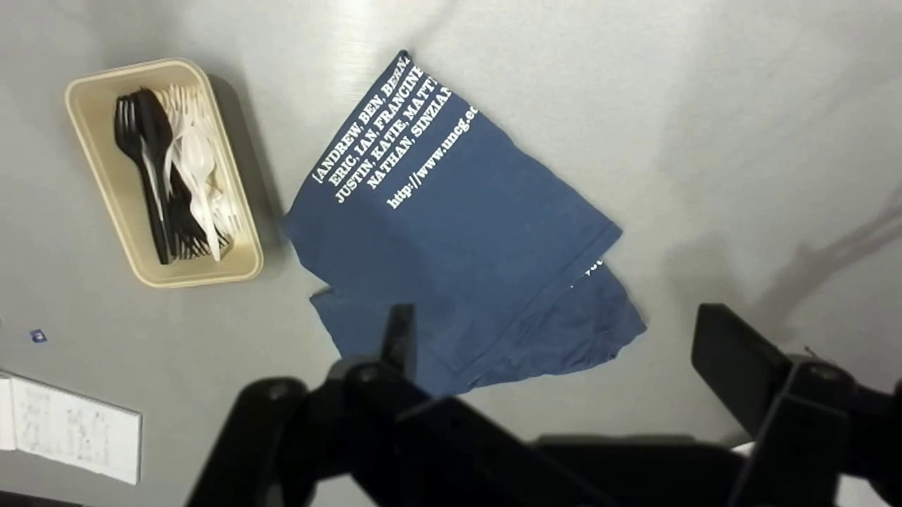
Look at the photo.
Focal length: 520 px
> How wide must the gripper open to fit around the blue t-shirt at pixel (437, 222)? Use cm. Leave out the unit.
27.9
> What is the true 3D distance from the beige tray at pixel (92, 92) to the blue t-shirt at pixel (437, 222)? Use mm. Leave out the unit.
364
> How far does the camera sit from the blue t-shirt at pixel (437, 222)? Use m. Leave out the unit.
0.546
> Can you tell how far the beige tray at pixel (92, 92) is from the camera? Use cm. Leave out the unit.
51.2
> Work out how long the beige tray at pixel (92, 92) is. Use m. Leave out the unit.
0.225
